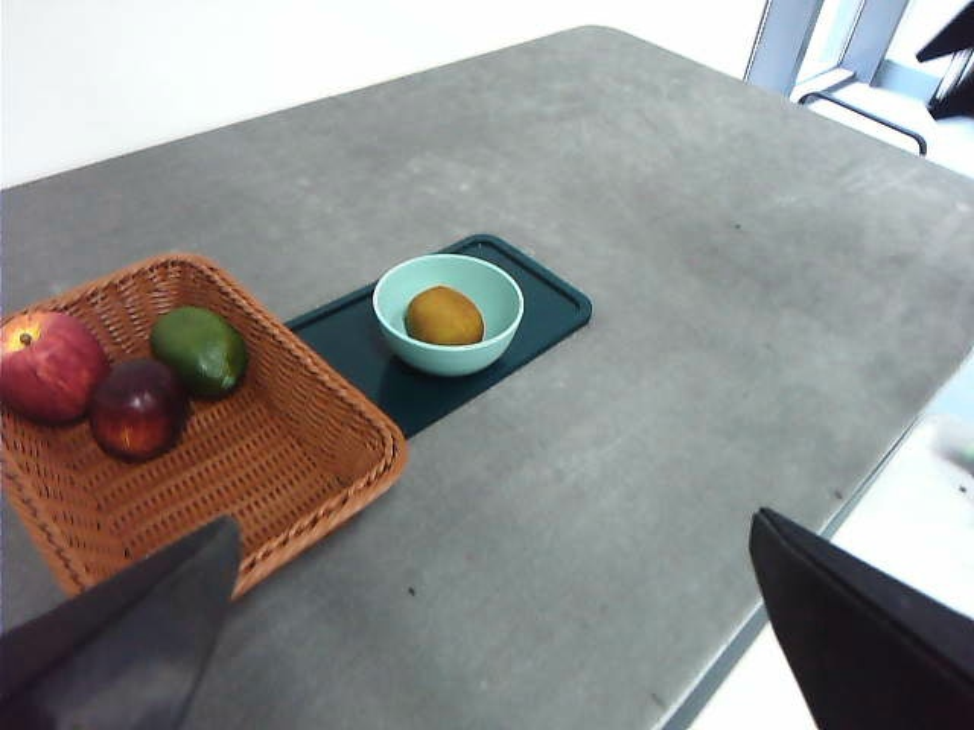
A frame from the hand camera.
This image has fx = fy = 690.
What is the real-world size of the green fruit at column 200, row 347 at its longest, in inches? 2.9 inches.
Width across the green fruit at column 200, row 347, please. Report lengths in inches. 2.0 inches.
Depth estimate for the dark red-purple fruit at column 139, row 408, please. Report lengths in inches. 17.6 inches.
